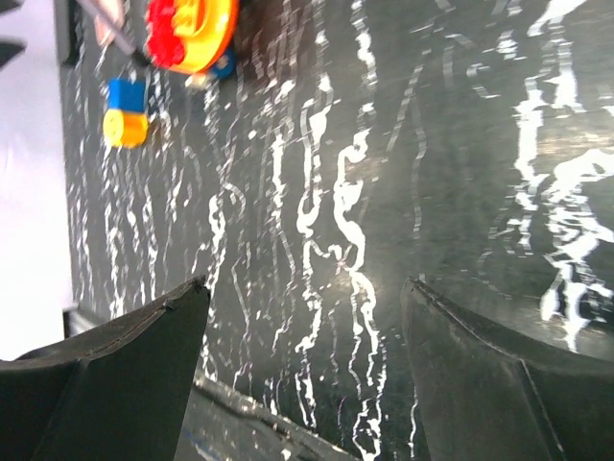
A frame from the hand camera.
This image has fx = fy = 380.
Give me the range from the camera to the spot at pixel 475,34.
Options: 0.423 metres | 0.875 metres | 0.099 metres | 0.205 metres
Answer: 0.205 metres
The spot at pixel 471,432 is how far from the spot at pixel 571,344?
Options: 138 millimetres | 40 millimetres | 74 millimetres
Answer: 138 millimetres
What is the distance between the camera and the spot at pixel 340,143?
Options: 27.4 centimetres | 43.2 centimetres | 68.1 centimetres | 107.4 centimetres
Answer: 27.4 centimetres
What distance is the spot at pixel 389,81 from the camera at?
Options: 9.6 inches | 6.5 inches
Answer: 9.6 inches
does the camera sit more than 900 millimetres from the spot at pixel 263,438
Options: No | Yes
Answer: No
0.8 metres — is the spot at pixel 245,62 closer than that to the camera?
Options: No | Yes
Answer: Yes
